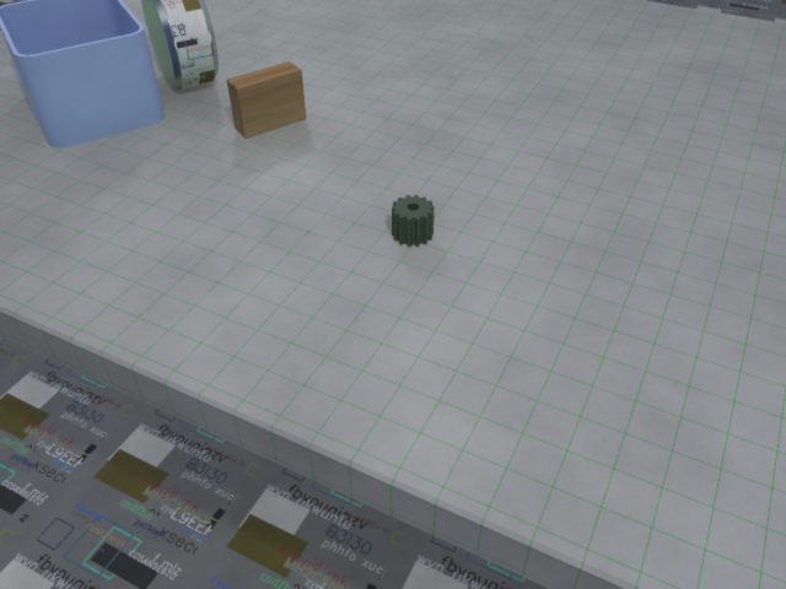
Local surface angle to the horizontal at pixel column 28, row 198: 0 deg
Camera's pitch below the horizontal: 43 deg
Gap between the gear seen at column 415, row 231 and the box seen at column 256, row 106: 0.148 metres
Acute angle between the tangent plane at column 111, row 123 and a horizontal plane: 90 deg
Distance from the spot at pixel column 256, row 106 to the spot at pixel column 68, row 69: 0.126 metres
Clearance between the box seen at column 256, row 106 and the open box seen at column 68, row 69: 0.059 metres
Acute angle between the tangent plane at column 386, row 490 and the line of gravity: 1 deg
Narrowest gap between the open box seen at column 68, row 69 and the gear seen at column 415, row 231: 0.221 metres
